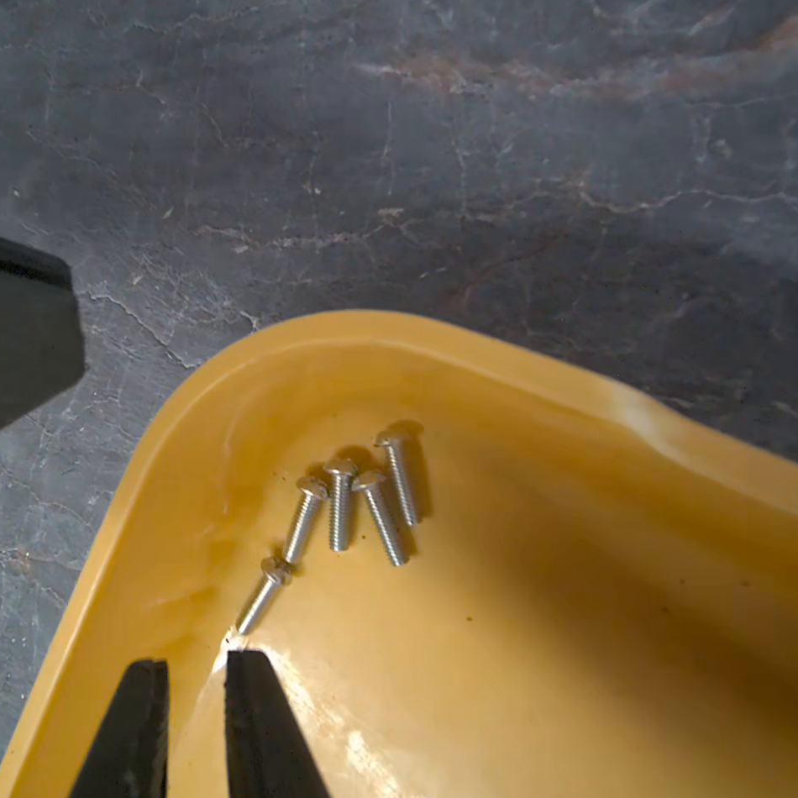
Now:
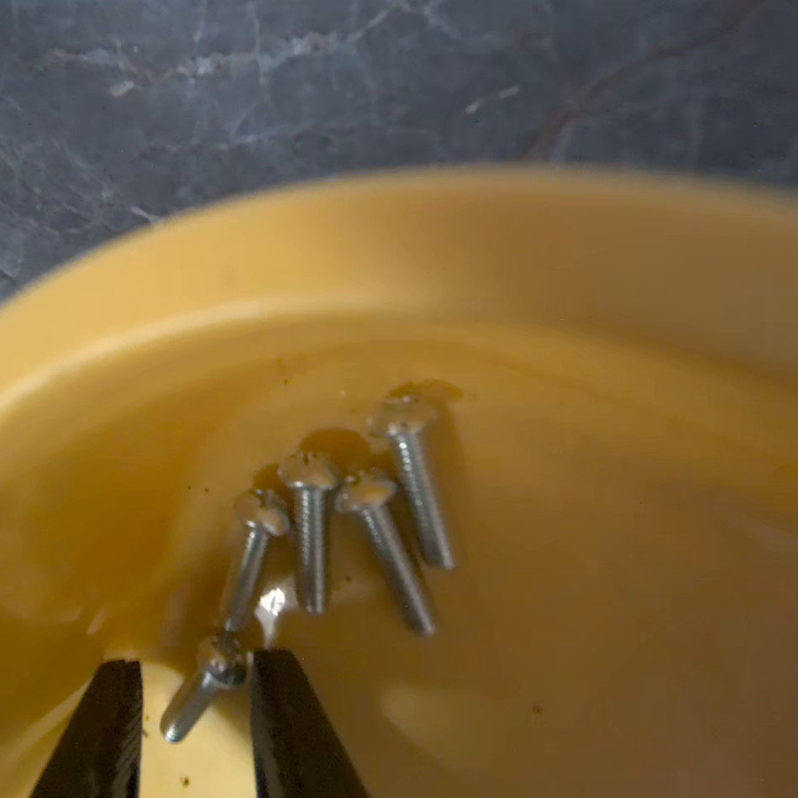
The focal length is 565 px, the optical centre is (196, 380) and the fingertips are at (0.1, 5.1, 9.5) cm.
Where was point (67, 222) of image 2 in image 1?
[202, 316]
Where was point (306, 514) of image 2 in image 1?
[337, 489]
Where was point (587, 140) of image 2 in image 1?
[478, 295]
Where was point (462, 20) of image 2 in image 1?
[418, 234]
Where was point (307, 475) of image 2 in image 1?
[339, 467]
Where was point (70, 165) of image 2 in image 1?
[207, 285]
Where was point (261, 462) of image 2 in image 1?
[315, 461]
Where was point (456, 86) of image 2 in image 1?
[415, 264]
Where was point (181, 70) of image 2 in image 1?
[275, 243]
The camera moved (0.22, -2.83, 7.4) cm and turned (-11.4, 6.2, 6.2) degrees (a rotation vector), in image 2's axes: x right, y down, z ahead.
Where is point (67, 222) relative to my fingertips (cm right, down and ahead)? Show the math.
Same point in image 1: (202, 316)
Lens distortion: small
Without the rotation = (202, 316) rotated by (11.4, -6.2, -6.2) degrees = (126, 200)
Parallax in x = 126 - 67 = 59 px
Pixels from centre = 126 - 196 = -70 px
Depth = (focal length × move right - pixels from centre × move ahead) / parallax = (565 × 0.22 - (-70) × 7.4) / 59 = (124.3 - (-518)) / 59 = 642.3 / 59 = 10.9 cm
Right of the camera = (x - centre x) × depth / focal length = (67 - 196) × 10.9 / 565 = -2.5 cm
Down from the camera = (y - centre y) × depth / focal length = (222 - 380) × 10.9 / 565 = -3.0 cm
Offset = (right, down, depth) - fingertips = (-2.5, -3.0, 10.9) - (0.1, 5.1, 9.5) = (-2.6, -8.1, 1.4) cm
Would closing now pinch that exact spot? no
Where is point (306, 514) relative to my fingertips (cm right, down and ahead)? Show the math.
Same point in image 1: (337, 489)
Lens distortion: small
Without the rotation = (337, 489) rotated by (11.4, -6.2, -6.2) degrees = (276, 362)
Parallax in y = 362 - 514 = -152 px
Pixels from centre = 362 - 380 = -18 px
Depth = (focal length × move down - pixels from centre × move ahead) / parallax = (565 × (-2.83) - (-18) × 7.4) / (-152) = (-1598.95 - (-133.2)) / (-152) = -1465.75 / (-152) = 9.6 cm
Right of the camera ≈ 1.9 cm
Down from the camera ≈ 2.1 cm
Offset = (right, down, depth) - fingertips = (1.9, 2.1, 9.6) - (0.1, 5.1, 9.5) = (1.8, -3.0, 0.1) cm
Would closing now pinch that exact spot? no
